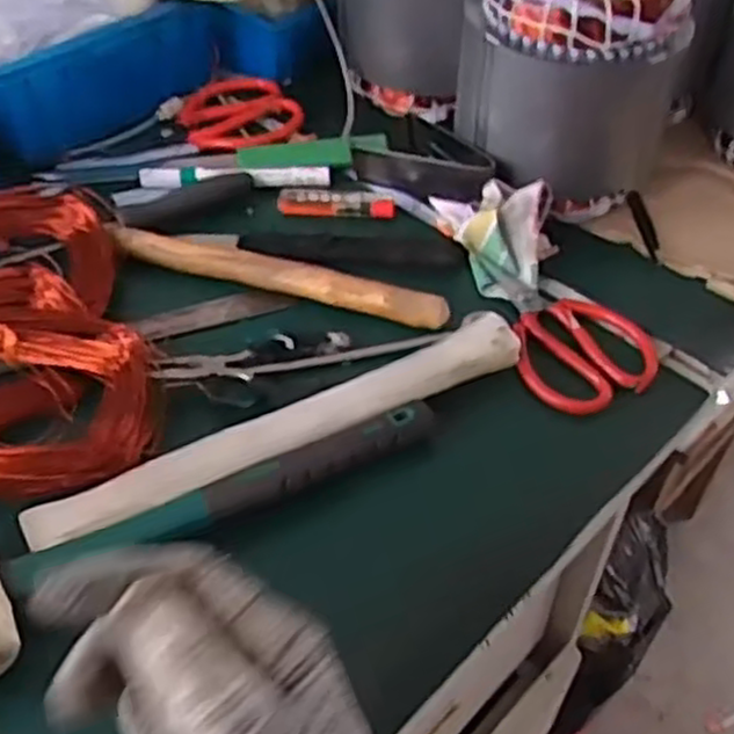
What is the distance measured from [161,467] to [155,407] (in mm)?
47

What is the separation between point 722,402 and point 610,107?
436 mm

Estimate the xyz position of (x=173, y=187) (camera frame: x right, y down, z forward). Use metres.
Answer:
(-0.144, -0.134, 0.674)

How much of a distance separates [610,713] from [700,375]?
0.715 meters

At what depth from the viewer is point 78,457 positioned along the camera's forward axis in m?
0.484

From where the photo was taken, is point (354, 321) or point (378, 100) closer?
point (354, 321)

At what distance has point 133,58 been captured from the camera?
0.695 m

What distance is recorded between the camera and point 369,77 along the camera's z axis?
29.35 inches

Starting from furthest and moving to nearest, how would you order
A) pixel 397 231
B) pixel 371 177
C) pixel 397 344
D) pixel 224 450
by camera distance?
pixel 371 177 → pixel 397 231 → pixel 397 344 → pixel 224 450

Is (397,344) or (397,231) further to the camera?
(397,231)

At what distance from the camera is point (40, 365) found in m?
0.520

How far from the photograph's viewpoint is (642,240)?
63.6 centimetres

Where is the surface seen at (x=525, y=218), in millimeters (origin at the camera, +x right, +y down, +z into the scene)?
(108, -100, 592)

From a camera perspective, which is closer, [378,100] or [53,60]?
[53,60]

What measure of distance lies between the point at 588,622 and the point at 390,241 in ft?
1.591

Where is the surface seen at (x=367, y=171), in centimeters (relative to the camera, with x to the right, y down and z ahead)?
(0.1, -15.7, 71.4)

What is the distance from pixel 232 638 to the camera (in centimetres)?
26.2

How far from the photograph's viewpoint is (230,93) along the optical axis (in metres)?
0.750

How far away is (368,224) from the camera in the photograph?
2.136 ft

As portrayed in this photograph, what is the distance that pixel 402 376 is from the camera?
20.12 inches

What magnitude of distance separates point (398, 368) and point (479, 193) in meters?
0.162

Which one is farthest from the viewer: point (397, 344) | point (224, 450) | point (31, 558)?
point (397, 344)

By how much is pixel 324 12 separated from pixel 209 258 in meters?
0.253
